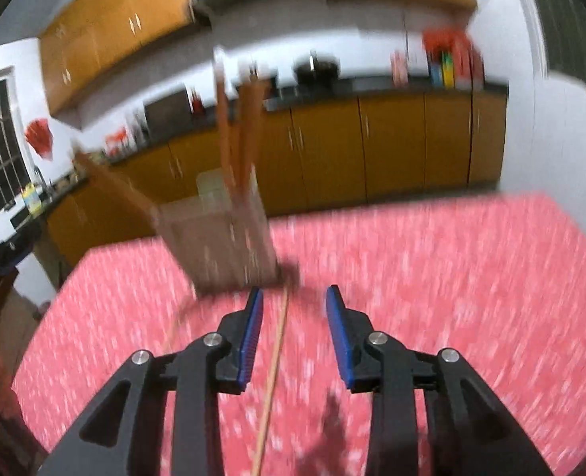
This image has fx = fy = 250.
At what distance from the camera does the surface at (418,93) appear?
1: 54.9 centimetres 2: 109.1 centimetres
-> 2: 109.1 centimetres
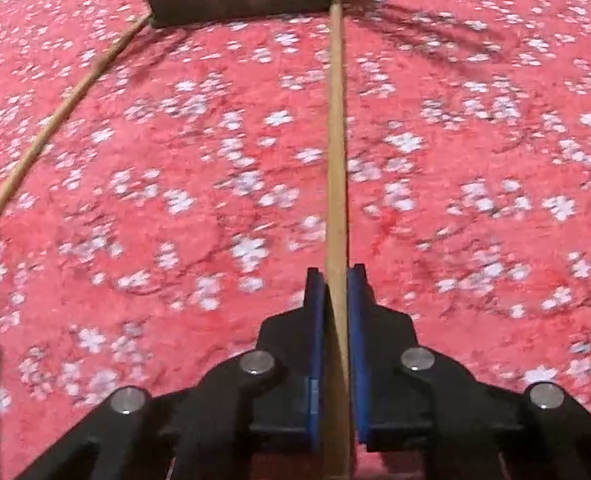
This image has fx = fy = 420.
At what distance from the camera does the surface at (72,69) appear?
1: 23.7 centimetres 2: 14.1 centimetres
-> 1: 23.7 centimetres
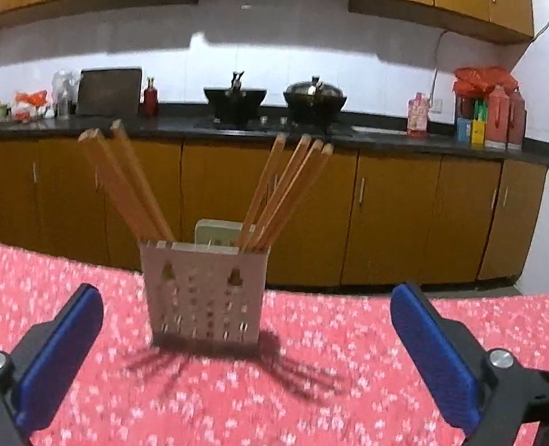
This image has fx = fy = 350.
At what distance from the camera does the surface at (154,281) appear?
1: 14.6 centimetres 2: 35.1 centimetres 3: 22.7 centimetres 4: 9.4 centimetres
-> 2: 35.1 centimetres
